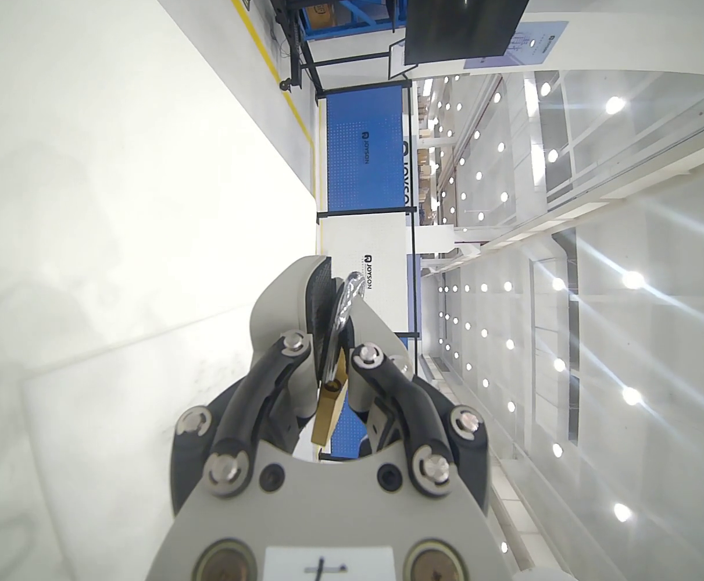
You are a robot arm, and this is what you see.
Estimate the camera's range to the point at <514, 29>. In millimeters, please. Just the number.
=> 1872
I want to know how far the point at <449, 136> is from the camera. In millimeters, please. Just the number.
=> 6900
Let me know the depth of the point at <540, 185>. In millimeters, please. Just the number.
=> 4971
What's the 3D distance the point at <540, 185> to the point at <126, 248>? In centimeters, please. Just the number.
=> 623.9
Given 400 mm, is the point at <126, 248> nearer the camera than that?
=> Yes.
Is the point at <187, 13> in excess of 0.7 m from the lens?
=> Yes.
